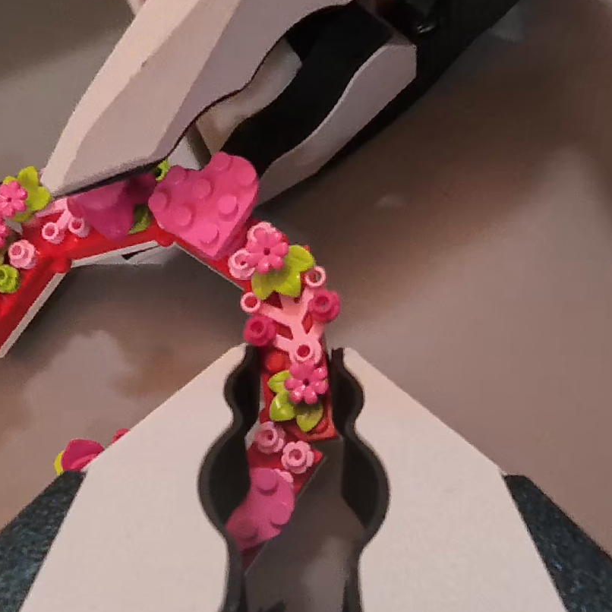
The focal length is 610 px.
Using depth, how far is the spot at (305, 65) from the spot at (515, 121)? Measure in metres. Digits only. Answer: 0.073
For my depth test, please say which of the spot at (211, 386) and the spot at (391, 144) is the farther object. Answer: spot at (391, 144)
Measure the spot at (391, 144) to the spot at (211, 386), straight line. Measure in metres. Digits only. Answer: 0.124
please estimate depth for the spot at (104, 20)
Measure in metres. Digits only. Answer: 0.234
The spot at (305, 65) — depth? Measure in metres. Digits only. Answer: 0.185
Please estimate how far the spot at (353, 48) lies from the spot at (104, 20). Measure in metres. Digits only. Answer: 0.105
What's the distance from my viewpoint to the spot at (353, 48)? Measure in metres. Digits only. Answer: 0.179
